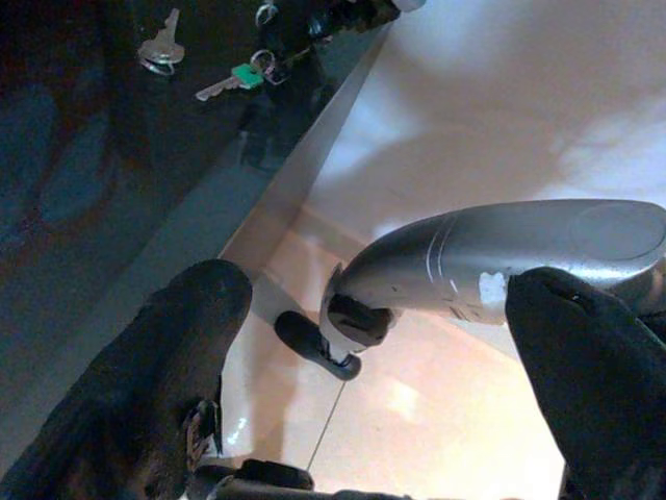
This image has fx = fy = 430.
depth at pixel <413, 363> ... 33in
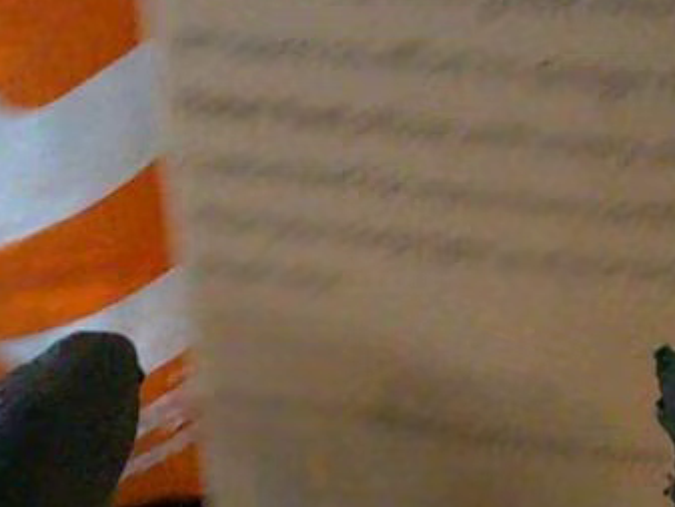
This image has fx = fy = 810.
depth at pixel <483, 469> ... 9in
